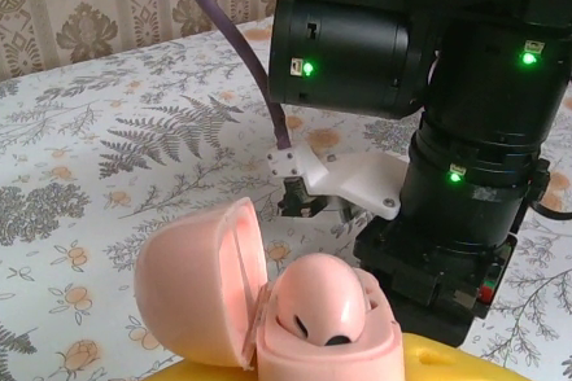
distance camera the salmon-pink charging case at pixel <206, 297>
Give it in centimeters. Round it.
Roughly 6 centimeters from the viewpoint.
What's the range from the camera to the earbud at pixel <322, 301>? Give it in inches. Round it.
Its depth is about 3 inches.
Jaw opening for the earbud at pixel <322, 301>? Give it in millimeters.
12 millimeters, roughly.
